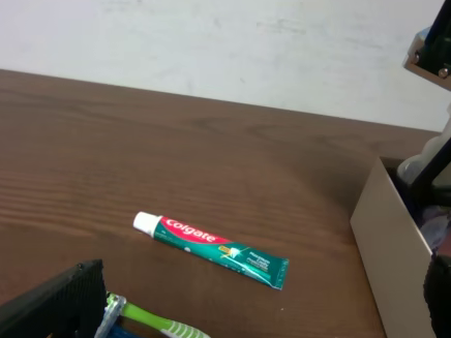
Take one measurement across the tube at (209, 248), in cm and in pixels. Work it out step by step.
Real size ≈ 14.6 cm
Endpoints: (133, 222), (285, 275)
Size in pixels = √((285 - 133)² + (275 - 222)²) = 161 px
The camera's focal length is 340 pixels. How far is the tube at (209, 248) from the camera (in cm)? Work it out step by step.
Distance from the camera = focal length × real size / size in pixels = 340 × 14.6 / 161 = 30.8 cm
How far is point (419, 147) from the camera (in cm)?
58.8
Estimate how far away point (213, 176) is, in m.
0.415
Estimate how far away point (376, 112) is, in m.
0.637
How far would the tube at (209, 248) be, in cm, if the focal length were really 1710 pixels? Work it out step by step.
Distance from the camera = focal length × real size / size in pixels = 1710 × 14.6 / 161 = 155.1 cm
